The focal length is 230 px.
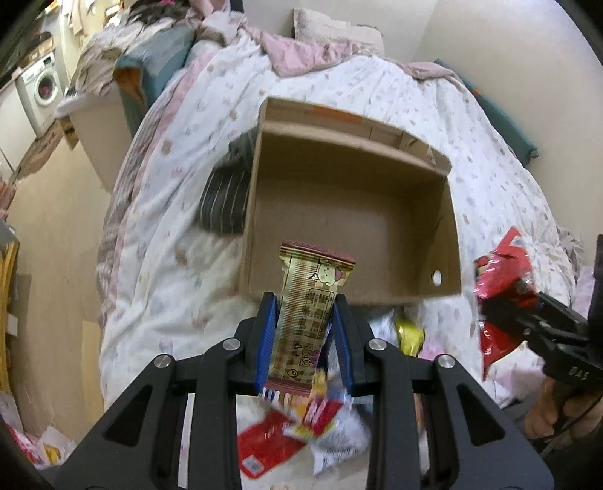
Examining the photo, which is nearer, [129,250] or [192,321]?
[192,321]

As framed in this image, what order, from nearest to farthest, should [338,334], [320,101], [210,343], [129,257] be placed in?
[338,334]
[210,343]
[129,257]
[320,101]

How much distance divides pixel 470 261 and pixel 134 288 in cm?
59.7

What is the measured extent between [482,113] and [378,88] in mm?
648

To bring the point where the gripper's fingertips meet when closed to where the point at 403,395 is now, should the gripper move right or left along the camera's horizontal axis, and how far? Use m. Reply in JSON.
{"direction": "right", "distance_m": 0.028}

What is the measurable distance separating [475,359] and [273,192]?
0.447 meters

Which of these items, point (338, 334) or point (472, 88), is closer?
point (338, 334)

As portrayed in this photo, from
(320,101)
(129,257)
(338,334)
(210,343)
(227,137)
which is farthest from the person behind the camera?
(320,101)

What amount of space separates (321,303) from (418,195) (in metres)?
0.331

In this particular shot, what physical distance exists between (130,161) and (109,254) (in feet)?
0.578

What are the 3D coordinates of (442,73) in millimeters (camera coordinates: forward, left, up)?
(818, -736, 889)

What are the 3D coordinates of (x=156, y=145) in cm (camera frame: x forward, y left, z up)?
(31.3, 24.9, 16.4)

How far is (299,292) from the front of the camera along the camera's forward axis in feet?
0.366

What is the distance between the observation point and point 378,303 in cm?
22.8

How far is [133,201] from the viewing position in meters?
0.297

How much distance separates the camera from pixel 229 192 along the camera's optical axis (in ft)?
1.029

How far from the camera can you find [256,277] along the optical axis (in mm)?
299

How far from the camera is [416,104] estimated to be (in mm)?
692

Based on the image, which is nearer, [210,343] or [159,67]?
[210,343]

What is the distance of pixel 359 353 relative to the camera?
0.074 metres

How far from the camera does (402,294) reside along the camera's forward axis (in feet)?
1.098

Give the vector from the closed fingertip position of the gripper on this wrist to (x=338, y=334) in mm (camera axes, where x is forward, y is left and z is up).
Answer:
(-39, -15, -4)

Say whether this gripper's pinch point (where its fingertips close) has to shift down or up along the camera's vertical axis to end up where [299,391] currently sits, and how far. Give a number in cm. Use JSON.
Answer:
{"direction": "down", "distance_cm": 4.7}

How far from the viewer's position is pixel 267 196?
334mm

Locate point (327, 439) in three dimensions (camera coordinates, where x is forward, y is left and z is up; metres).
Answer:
(0.168, -0.024, -0.196)

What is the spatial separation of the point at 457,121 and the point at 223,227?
0.947m

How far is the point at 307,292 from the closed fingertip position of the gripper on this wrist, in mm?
22
